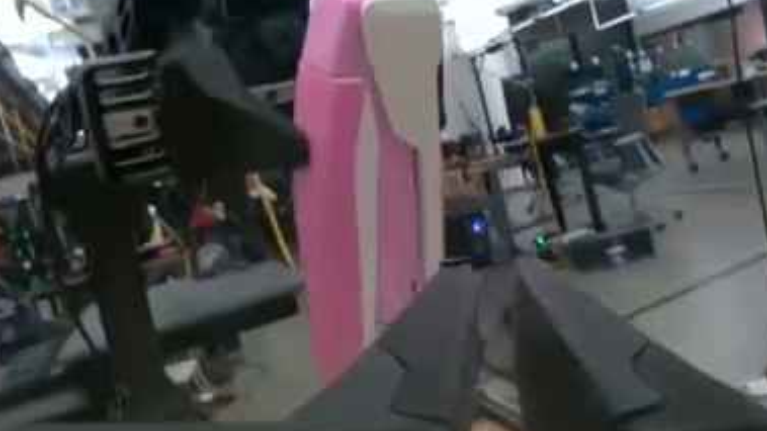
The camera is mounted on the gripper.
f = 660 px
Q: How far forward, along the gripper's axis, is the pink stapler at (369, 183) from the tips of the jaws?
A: Roughly 13.7 centimetres ahead of the tips.
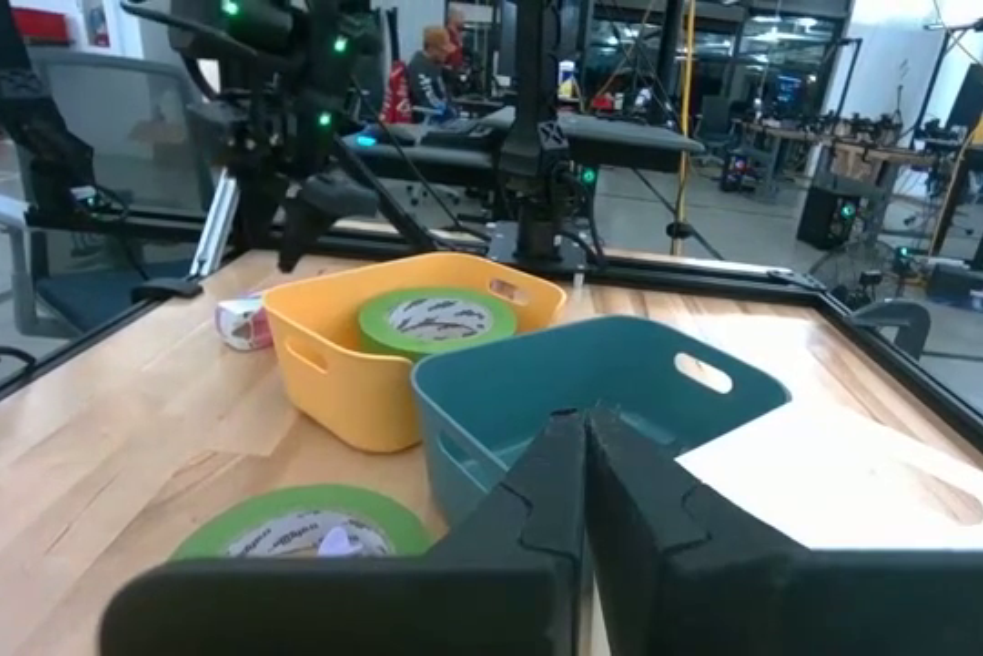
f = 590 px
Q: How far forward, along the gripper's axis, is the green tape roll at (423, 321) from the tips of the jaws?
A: Roughly 31.3 centimetres ahead of the tips.
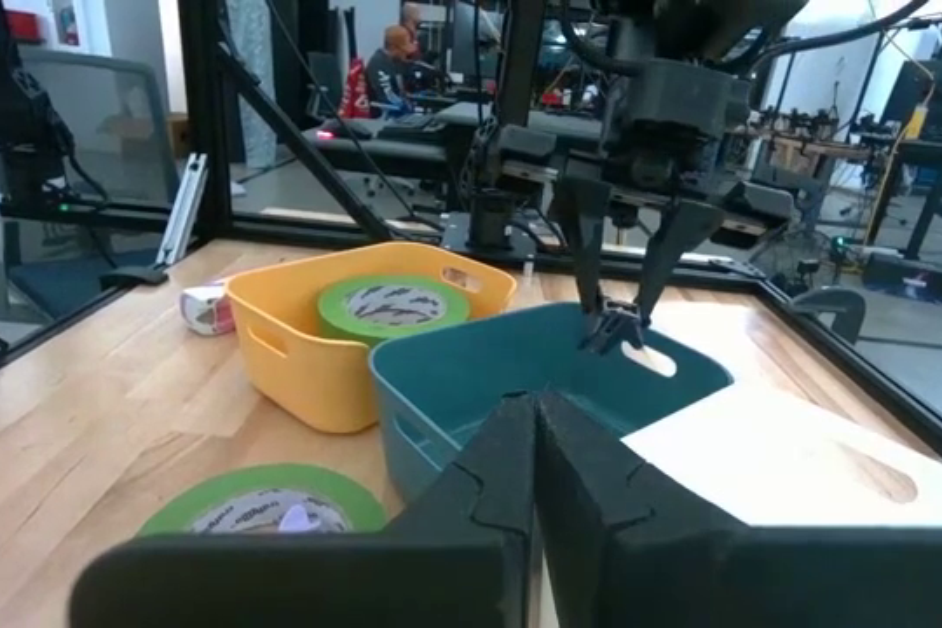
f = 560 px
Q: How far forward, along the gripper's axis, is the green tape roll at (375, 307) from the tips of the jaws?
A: Roughly 31.2 centimetres ahead of the tips.
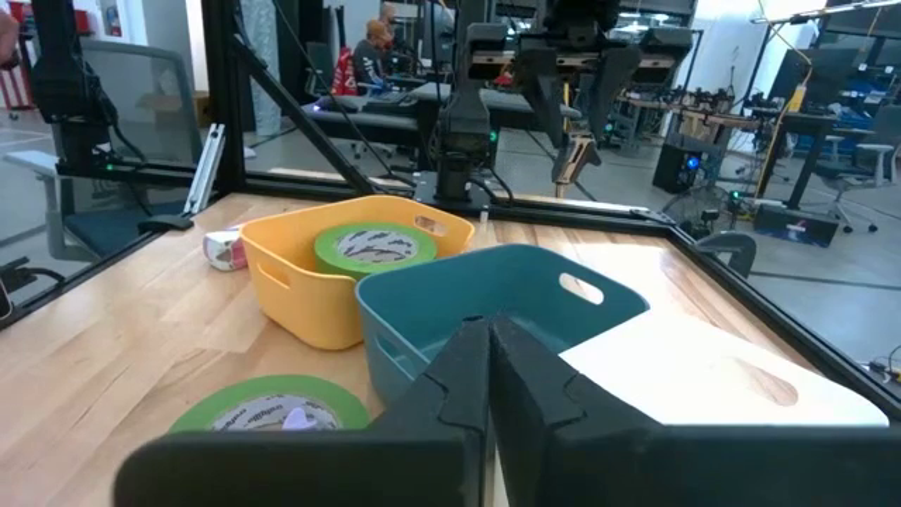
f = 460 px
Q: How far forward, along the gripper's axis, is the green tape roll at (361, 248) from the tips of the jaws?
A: Roughly 31.3 centimetres ahead of the tips.
